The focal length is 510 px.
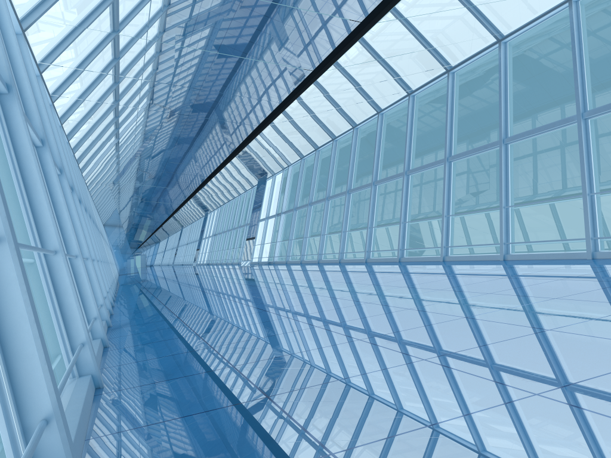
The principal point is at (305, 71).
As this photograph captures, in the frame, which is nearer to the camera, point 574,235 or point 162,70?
point 162,70

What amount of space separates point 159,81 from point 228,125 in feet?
9.74

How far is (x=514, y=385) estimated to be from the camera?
2.45 meters

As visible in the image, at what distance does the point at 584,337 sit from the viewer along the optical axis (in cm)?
317

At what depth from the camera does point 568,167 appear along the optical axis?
4790 centimetres

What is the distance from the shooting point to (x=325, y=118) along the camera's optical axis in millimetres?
14109

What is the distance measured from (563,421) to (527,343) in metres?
1.35

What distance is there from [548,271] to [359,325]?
11.6ft

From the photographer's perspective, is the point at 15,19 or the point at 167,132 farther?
the point at 167,132

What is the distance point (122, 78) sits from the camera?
9.73 metres

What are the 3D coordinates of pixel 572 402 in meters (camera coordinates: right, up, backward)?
(1.13, -1.41, -2.14)

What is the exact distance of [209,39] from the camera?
782 centimetres

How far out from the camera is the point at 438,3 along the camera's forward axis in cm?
711

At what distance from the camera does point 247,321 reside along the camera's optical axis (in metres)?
5.84

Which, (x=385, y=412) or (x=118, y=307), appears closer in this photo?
(x=385, y=412)

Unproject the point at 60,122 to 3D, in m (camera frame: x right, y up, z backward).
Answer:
(-6.33, -1.32, -13.06)

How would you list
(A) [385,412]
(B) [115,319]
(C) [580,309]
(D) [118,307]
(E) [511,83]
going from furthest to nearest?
(E) [511,83], (D) [118,307], (B) [115,319], (C) [580,309], (A) [385,412]

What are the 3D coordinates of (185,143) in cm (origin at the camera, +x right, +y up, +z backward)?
(-340, -204, -1437)

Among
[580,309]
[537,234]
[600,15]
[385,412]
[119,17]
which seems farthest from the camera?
[600,15]

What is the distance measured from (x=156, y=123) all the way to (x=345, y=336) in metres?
9.31

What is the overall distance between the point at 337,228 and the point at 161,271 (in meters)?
13.8

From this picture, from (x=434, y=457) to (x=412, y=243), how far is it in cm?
3753

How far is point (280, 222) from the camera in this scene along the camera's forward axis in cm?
2434
